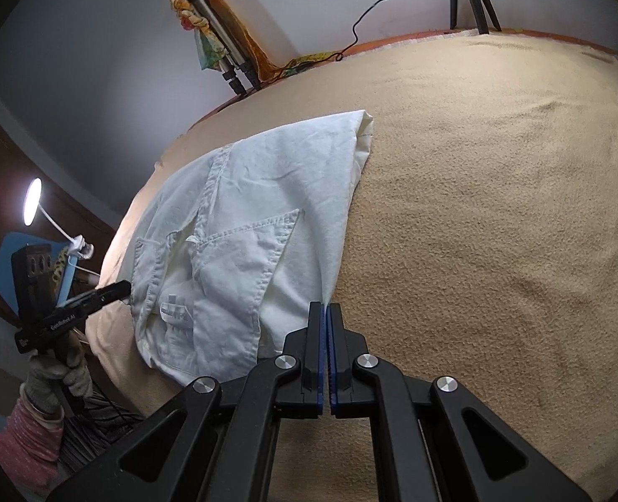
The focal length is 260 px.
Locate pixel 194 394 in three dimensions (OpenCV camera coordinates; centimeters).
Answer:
(-3.4, 4.2, 6.2)

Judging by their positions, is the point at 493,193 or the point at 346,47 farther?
the point at 346,47

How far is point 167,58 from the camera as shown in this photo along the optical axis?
451 millimetres

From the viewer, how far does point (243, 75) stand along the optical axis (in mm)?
466

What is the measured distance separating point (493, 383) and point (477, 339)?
25 mm

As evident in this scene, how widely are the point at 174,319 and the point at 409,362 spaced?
7.02 inches

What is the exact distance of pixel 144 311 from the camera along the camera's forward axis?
210 millimetres

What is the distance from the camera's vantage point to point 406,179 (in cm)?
16.9

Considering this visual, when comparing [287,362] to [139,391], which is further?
[139,391]

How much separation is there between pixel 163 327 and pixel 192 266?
0.252ft

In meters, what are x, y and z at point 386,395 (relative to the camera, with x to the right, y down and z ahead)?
(0.022, 0.041, 0.062)

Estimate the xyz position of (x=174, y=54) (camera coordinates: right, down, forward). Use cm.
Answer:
(-34.6, -49.2, 43.9)

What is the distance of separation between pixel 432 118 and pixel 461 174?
80 mm

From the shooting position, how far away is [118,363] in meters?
0.241

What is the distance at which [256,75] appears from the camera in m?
0.450

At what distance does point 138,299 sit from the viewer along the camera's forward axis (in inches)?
8.76

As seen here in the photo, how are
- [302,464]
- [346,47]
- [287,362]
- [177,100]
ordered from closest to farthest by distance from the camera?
1. [287,362]
2. [302,464]
3. [346,47]
4. [177,100]

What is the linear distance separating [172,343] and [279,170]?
0.165 metres

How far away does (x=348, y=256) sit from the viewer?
0.162m

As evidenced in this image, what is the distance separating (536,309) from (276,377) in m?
0.125

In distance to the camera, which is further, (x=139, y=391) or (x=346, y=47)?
(x=346, y=47)

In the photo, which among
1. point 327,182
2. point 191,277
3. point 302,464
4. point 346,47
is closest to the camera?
point 302,464

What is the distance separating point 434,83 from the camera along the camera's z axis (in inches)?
8.53
